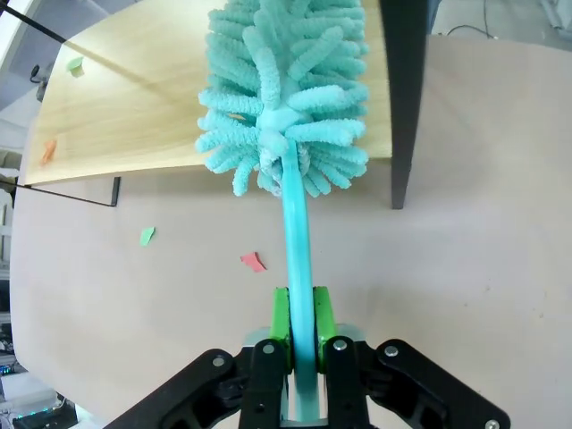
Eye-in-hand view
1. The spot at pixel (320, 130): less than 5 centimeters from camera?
No
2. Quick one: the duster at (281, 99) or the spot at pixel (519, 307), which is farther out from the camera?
The spot at pixel (519, 307) is further away.
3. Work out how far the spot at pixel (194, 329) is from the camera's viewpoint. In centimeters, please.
The spot at pixel (194, 329) sits about 38 centimeters away.
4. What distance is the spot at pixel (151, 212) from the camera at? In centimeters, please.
42 centimeters or so.
